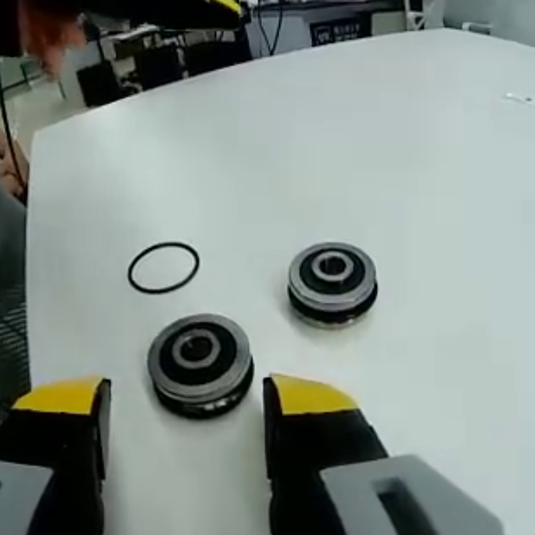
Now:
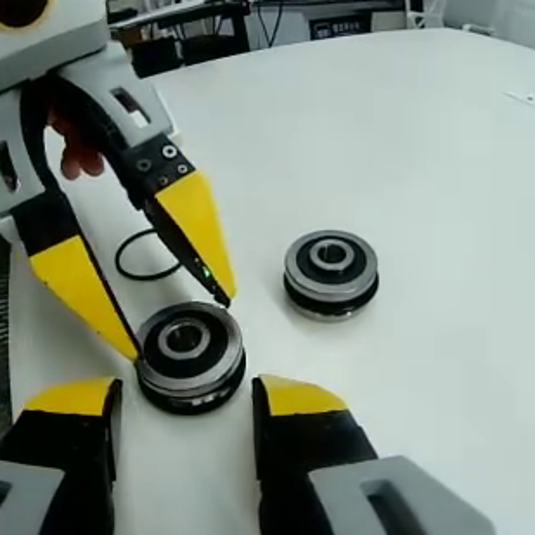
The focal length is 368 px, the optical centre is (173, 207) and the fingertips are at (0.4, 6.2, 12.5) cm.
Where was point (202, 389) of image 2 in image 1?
[214, 395]
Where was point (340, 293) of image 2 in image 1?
[341, 302]
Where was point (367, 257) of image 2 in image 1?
[366, 267]
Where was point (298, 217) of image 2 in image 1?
[300, 228]
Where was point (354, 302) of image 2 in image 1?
[355, 310]
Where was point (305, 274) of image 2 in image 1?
[308, 285]
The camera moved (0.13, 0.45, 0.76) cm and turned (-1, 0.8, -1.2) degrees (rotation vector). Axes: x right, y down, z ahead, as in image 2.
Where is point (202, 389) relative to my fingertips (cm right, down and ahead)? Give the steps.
Same point in image 1: (214, 395)
Lens distortion: too large to triangulate
Depth by eye ≈ 11.4 cm
Right of the camera ≈ 1.0 cm
Down from the camera ≈ 6.2 cm
From the fingertips = (right, down, depth) - fingertips = (1.0, 6.2, 11.4) - (0.4, 6.2, 12.5) = (0.6, 0.0, -1.1) cm
Between the fingers? yes
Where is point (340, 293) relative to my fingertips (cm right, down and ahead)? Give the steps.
Same point in image 1: (341, 302)
Lens distortion: too large to triangulate
Depth by eye ≈ 13.1 cm
Right of the camera ≈ 6.5 cm
Down from the camera ≈ 3.4 cm
From the fingertips = (right, down, depth) - fingertips = (6.5, 3.4, 13.1) - (0.4, 6.2, 12.5) = (6.1, -2.8, 0.6) cm
Between the fingers? no
